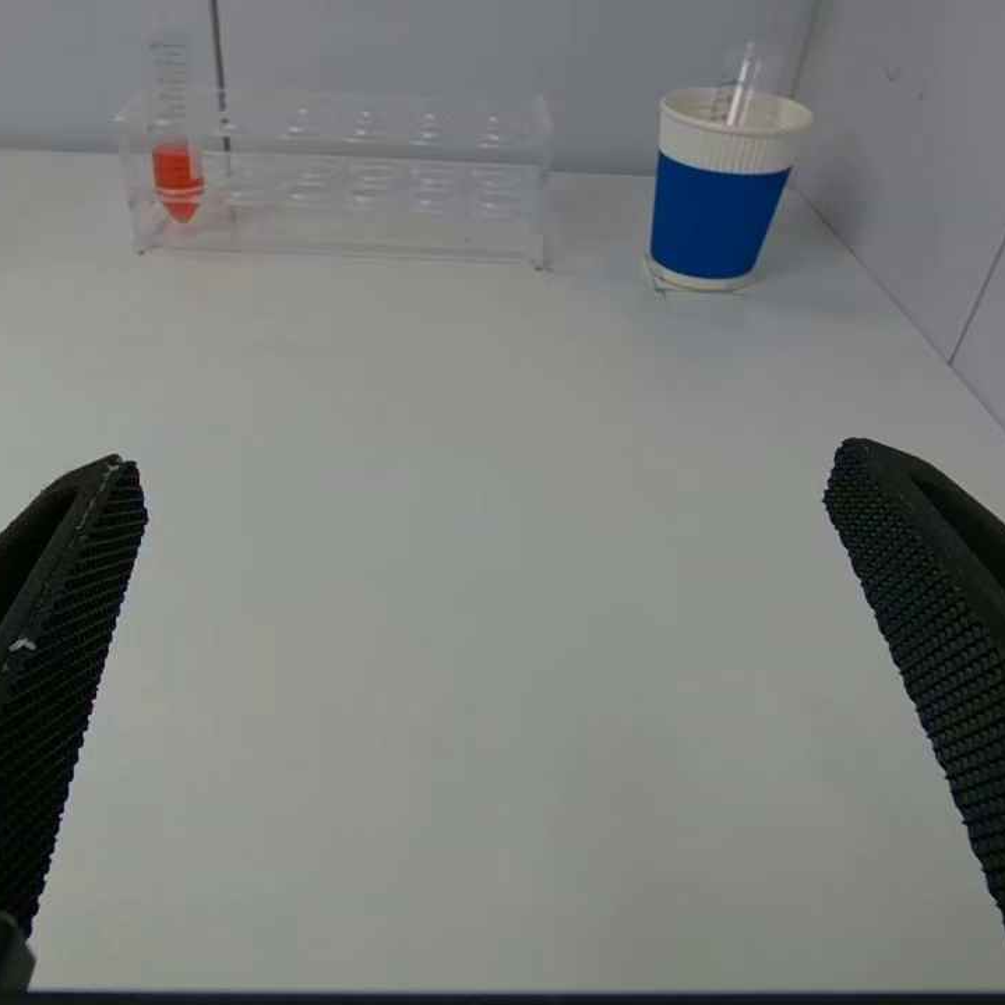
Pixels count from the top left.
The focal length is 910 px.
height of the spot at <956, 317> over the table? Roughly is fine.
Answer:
roughly 2 cm
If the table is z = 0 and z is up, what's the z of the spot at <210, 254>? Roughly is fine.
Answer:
roughly 0 cm
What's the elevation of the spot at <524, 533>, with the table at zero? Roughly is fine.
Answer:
roughly 0 cm
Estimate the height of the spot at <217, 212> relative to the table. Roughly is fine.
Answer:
roughly 2 cm
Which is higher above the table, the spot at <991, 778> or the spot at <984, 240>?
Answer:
the spot at <991, 778>
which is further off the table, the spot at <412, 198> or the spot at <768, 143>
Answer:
the spot at <768, 143>
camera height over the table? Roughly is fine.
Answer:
roughly 21 cm
